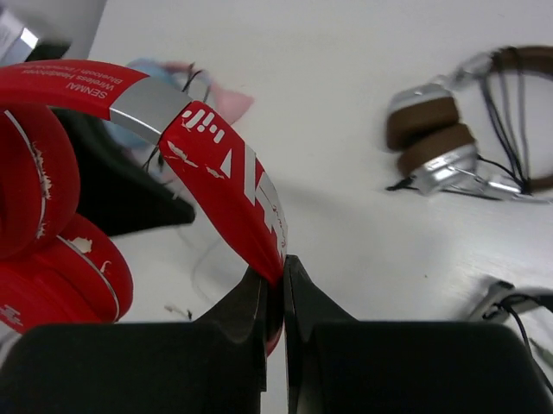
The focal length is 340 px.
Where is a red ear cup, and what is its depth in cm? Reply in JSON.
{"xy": [81, 254], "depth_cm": 18.0}
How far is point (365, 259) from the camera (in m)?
0.398
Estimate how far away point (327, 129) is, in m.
0.437
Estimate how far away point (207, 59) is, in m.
0.531
